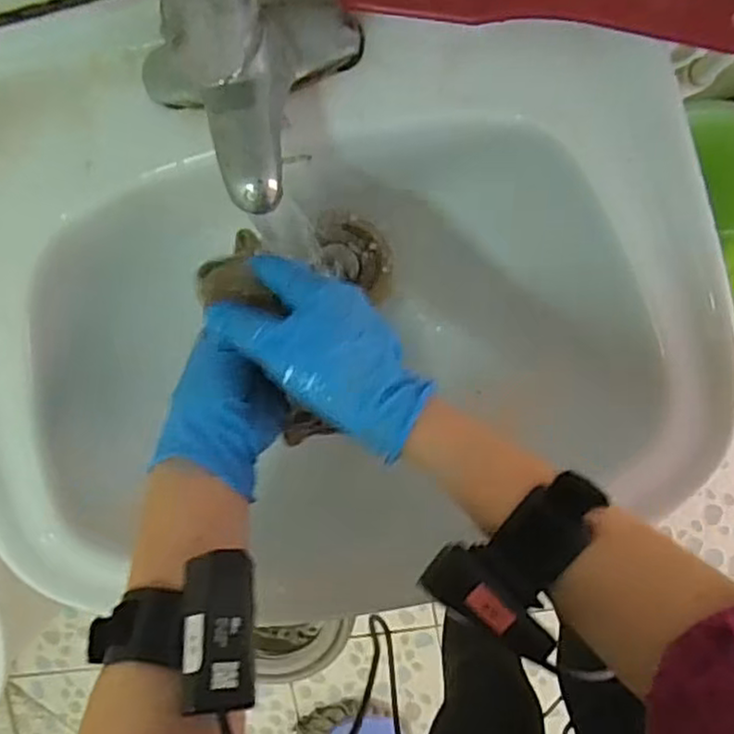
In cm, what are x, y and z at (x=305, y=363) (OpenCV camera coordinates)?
(-3.2, -0.2, 35.9)

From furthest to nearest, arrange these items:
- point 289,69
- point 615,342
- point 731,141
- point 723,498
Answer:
point 723,498, point 731,141, point 615,342, point 289,69

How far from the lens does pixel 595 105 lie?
37.2 centimetres

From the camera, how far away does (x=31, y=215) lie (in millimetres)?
426

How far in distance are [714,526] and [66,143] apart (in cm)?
114.3

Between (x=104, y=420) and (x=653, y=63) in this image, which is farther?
(x=104, y=420)

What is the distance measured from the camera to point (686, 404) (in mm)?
387

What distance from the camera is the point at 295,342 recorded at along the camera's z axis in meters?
0.361

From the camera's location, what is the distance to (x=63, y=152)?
42.3cm

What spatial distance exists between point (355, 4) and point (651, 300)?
0.236 metres

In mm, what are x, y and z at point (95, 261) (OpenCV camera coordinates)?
(-175, -68, 442)

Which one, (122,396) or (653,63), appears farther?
(122,396)

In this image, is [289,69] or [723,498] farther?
[723,498]

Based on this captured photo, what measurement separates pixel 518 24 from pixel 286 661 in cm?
86.7

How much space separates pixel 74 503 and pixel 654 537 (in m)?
0.374

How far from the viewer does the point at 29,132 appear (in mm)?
420

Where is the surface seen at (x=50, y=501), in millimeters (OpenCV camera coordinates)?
(-213, 91, 463)

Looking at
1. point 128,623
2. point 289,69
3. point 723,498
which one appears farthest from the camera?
point 723,498

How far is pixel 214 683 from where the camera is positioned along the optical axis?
301 millimetres

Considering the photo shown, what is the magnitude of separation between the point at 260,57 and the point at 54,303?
0.683 feet

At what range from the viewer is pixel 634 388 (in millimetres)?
406

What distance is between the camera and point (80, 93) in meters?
0.416

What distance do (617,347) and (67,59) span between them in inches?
14.85
